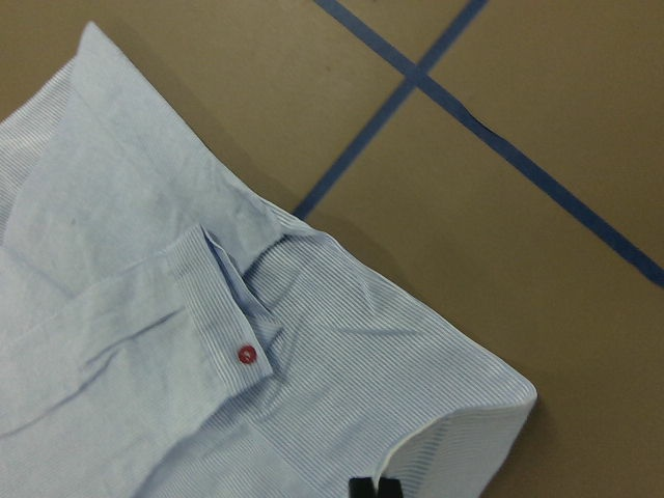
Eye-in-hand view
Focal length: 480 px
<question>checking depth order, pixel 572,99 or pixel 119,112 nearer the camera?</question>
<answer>Pixel 572,99</answer>
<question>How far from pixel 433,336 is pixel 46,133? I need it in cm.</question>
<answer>Roughly 34.4 centimetres</answer>
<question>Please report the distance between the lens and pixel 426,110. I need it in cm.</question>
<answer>Roughly 32.0 centimetres</answer>
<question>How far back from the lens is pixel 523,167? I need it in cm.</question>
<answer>Roughly 30.4 centimetres</answer>
